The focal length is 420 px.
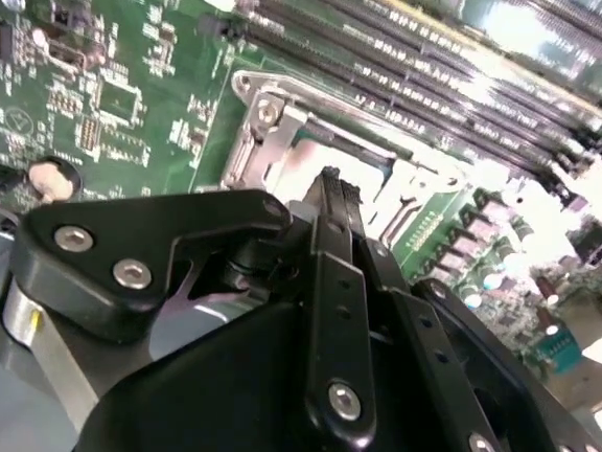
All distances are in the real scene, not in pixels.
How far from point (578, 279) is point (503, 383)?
0.14 m

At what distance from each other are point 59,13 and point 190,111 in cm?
5.5

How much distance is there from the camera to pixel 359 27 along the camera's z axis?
5.58 inches

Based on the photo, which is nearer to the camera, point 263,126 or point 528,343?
point 263,126

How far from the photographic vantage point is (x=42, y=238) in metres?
0.07

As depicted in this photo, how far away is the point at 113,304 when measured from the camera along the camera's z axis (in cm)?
6.6

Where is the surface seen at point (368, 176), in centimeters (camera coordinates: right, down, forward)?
(2.7, -2.0, 17.0)

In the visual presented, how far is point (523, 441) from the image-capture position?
0.271ft

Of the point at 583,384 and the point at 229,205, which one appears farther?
the point at 583,384

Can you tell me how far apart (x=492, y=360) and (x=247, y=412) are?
66 millimetres

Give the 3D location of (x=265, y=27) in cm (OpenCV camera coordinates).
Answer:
(-1.2, -6.9, 14.4)

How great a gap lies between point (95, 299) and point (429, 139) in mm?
137

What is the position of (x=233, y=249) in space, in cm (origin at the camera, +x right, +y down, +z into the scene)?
(-1.7, 0.6, 10.5)

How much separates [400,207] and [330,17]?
0.266 feet

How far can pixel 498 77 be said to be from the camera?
148 mm

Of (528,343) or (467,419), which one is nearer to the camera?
(467,419)

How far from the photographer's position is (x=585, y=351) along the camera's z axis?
0.612 ft

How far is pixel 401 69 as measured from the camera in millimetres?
149

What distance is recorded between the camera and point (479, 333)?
0.11m

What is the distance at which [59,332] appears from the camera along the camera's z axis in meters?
0.07

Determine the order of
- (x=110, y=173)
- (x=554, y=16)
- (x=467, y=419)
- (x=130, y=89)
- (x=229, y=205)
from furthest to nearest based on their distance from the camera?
(x=110, y=173) → (x=130, y=89) → (x=554, y=16) → (x=229, y=205) → (x=467, y=419)

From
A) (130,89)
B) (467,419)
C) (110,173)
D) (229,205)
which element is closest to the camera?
(467,419)
